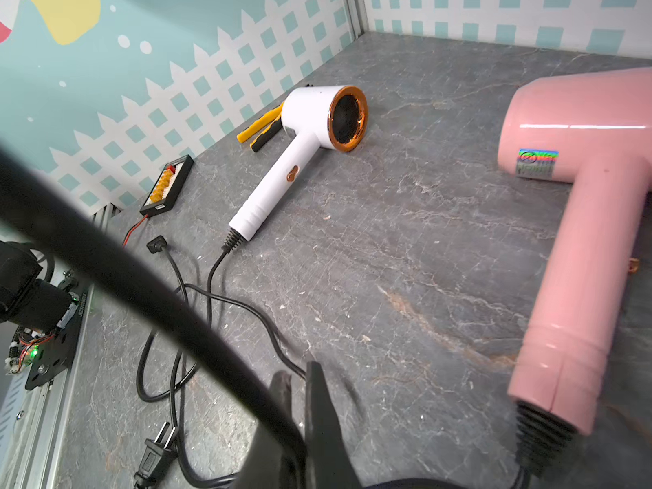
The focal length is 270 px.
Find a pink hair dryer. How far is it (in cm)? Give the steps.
Pixel: (595, 131)
Edge pixels: (593, 73), (593, 421)
Apparent size = 421 − 73 = 348 px
Actual size ≈ 21.4 cm
Depth = focal length × actual size / apparent size = 270 × 21.4 / 348 = 16.6 cm
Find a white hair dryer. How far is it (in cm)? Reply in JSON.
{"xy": [323, 113], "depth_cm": 34.0}
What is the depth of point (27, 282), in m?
0.38
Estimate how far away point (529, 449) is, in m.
0.14
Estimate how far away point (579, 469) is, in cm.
14.3
